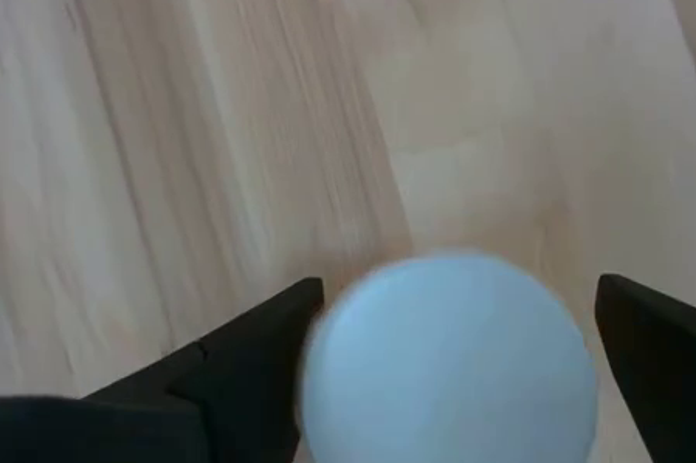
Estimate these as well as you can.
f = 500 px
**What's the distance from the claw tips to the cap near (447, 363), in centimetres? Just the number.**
3.7

